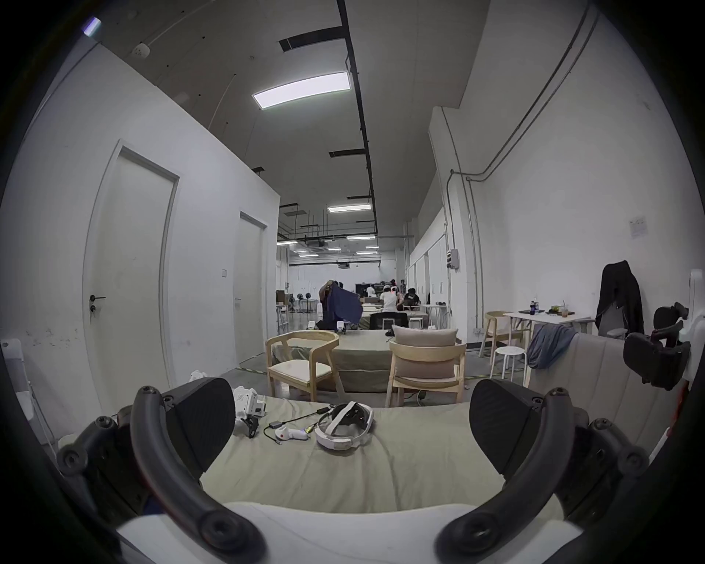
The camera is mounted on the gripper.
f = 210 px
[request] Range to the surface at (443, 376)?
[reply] ~125 cm.
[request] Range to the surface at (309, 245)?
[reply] ~829 cm.
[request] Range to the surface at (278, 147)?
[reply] ~501 cm.
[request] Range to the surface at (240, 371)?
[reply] ~241 cm.
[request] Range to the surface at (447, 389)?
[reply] ~123 cm.
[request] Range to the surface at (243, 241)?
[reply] ~293 cm.
